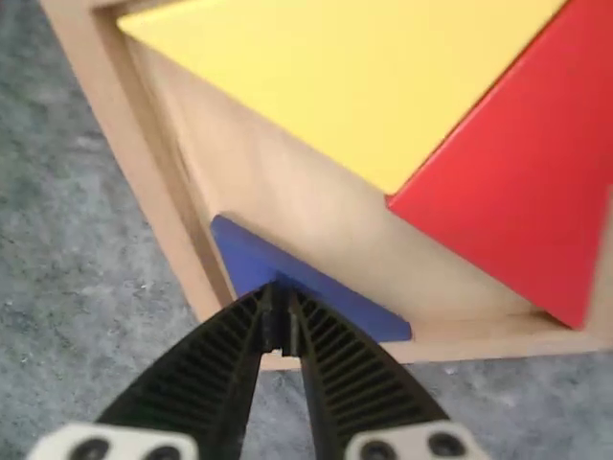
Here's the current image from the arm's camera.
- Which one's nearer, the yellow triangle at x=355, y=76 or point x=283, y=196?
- the yellow triangle at x=355, y=76
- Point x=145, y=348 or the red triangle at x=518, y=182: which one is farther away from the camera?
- point x=145, y=348
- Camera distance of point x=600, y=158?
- 101 millimeters
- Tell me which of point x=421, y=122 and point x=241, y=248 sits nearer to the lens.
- point x=421, y=122
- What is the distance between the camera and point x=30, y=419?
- 204 millimeters
